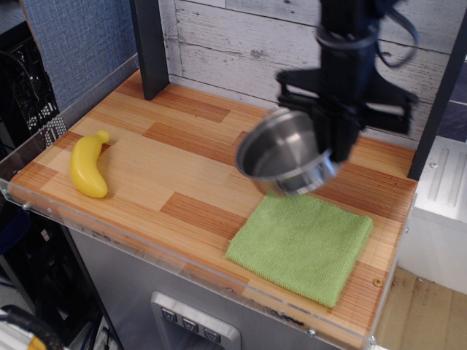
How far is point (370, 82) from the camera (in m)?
0.320
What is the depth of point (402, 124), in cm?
31.4
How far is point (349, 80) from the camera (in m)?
0.301
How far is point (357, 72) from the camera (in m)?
0.294
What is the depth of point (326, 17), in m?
0.279
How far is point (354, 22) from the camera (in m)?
0.266
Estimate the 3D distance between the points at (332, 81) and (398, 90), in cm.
4.7
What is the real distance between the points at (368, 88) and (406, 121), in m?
0.035
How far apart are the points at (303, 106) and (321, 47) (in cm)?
6.7
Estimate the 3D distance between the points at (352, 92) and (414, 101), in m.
0.041
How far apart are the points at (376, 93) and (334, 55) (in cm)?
4.5
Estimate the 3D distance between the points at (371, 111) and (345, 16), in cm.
8.3
